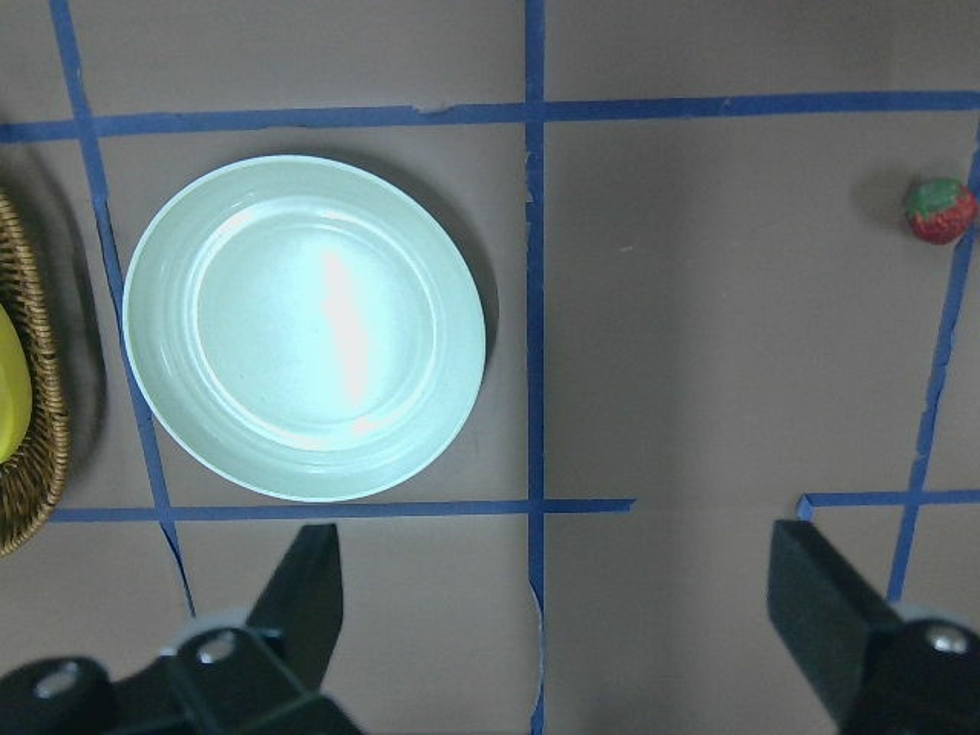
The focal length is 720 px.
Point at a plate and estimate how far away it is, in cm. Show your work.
Pixel: (303, 333)
Endpoints: (123, 328), (484, 328)
Span in the image = 484 - 123 = 361 px
Actual span ~ 19.5 cm
Depth = focal length * actual span / span in the image = 720 * 19.5 / 361 = 38.9 cm
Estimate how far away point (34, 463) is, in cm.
42.2
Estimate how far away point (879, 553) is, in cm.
46.4
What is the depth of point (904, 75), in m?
0.366
